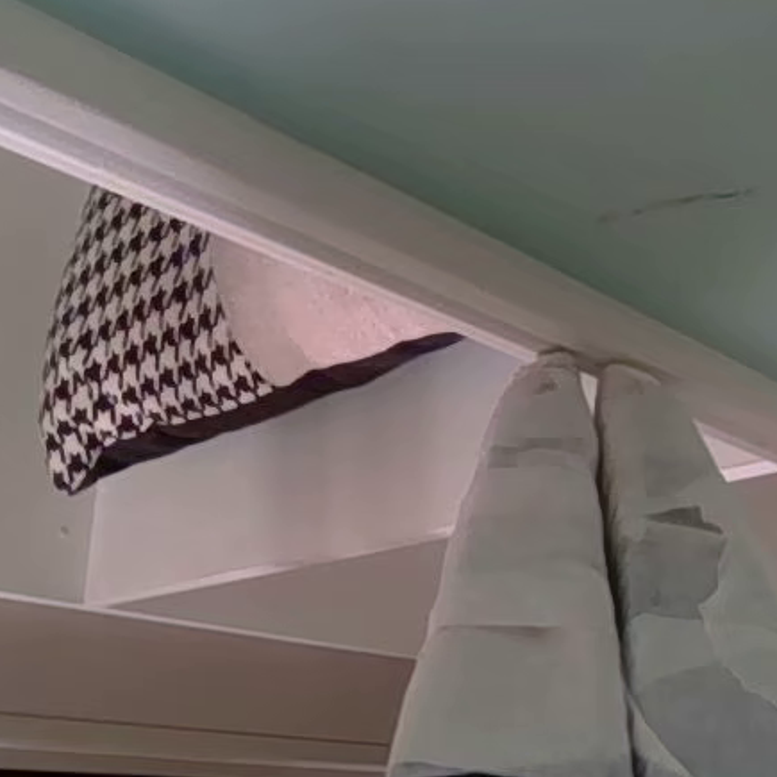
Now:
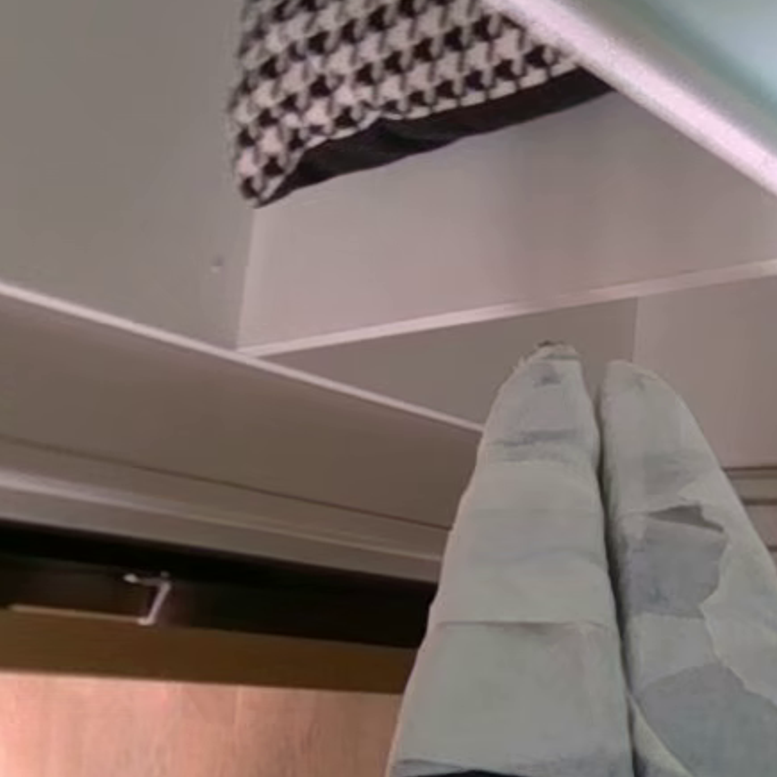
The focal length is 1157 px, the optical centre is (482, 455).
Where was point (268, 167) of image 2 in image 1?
[73, 464]
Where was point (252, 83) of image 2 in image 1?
[51, 402]
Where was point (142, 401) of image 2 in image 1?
[0, 653]
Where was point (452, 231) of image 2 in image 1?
[233, 502]
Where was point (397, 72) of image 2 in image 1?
[152, 393]
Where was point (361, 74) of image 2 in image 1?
[127, 394]
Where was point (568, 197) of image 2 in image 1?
[308, 475]
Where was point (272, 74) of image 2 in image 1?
[64, 395]
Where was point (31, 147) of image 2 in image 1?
out of view
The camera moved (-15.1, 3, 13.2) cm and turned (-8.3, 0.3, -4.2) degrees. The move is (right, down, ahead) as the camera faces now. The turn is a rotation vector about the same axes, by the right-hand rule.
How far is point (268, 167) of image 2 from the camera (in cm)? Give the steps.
Same point in image 1: (73, 464)
Lens distortion: small
Without the rotation = (73, 464) rotated by (8.3, -0.3, 4.2) degrees = (68, 265)
Parallax in x = 68 − 268 = -200 px
Pixels from centre = 68 − 482 = -414 px
Depth = (focal length × move right − pixels from centre × move ahead) ÷ parallax = (1157 × (-15.1) − (-414) × 13.2) ÷ (-200) = (-17470.7 − (-5464.8)) ÷ (-200) = -12005.9 ÷ (-200) = 60.0 cm
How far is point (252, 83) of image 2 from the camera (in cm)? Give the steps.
Same point in image 1: (51, 402)
Lens distortion: small
Without the rotation = (51, 402) rotated by (8.3, -0.3, 4.2) degrees = (47, 199)
Parallax in x = 47 − 252 = -205 px
Pixels from centre = 47 − 482 = -435 px
Depth = (focal length × move right − pixels from centre × move ahead) ÷ parallax = (1157 × (-15.1) − (-435) × 13.2) ÷ (-205) = (-17470.7 − (-5742)) ÷ (-205) = -11728.7 ÷ (-205) = 57.2 cm
